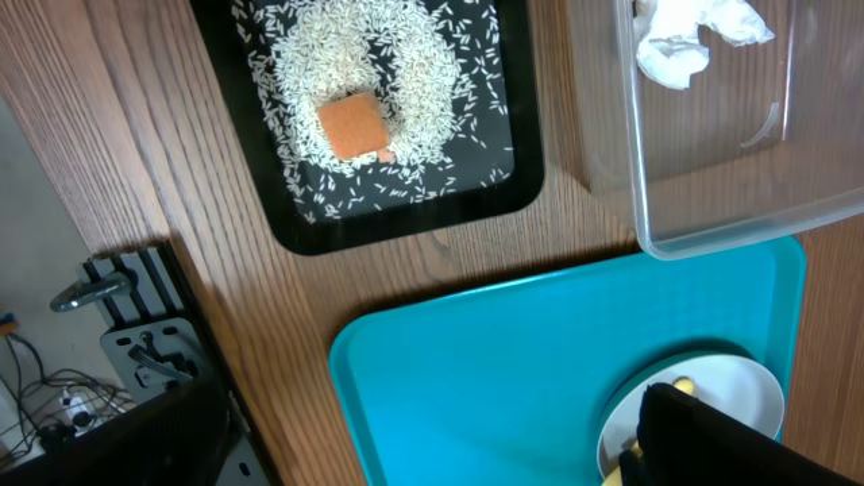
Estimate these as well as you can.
### What is the full left/right, up/down, forward/back move of the jaws toward the orange cube (cm)? Use a full sentence.
Measured from the fingertips in the gripper frame, the orange cube lies 5.1 centimeters to the left, 1.9 centimeters up and 21.6 centimeters forward.

### Range to the teal tray at (x=481, y=371) (cm)? Use a full sentence.
The range from the camera to the teal tray at (x=481, y=371) is 39.3 centimeters.

### Tell me the sideways distance I'd have to cover to line up with the black tray at (x=326, y=236). I need it in cm. Use a full sentence.
The left/right displacement of the black tray at (x=326, y=236) relative to the tool tip is 7.9 centimeters to the left.

### How far should I advance the hand so its fingertips are level with the black tray at (x=326, y=236) (cm)? Use a full sentence.
Along where the gripper points, the separation between its tips and the black tray at (x=326, y=236) is 22.3 centimeters.

### What's the horizontal offset of the teal tray at (x=481, y=371) from the tool tip in this view (cm)? Use a full sentence.
I need to move sideways to line up with the teal tray at (x=481, y=371), and the move is 4.3 centimeters to the right.

